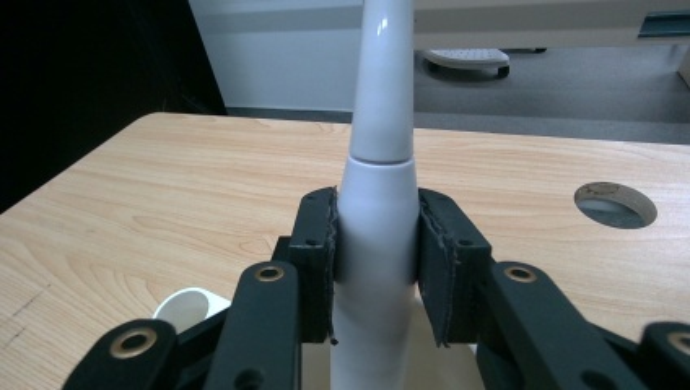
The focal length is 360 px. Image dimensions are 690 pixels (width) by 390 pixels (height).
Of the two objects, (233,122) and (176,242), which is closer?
(176,242)

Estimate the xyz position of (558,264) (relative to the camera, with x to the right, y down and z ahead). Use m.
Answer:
(0.137, 0.045, 0.225)

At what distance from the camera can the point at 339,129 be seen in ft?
1.279

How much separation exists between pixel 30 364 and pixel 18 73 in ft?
3.898

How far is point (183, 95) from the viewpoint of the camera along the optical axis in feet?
4.620

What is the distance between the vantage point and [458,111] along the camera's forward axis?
1.473 meters

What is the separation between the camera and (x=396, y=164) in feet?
0.279

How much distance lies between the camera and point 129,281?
26.9cm

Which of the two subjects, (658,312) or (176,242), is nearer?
(658,312)

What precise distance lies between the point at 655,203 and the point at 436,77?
5.272ft

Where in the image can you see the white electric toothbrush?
[375,236]

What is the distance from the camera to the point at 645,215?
244 mm

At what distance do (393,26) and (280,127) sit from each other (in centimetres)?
34.7

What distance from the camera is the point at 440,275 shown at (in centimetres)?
7.9

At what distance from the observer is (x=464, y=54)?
1.601 meters

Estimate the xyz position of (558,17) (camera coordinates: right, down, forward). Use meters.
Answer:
(0.630, -0.522, 1.030)

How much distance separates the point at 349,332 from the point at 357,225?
0.032m

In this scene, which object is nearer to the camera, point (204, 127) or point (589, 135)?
point (204, 127)
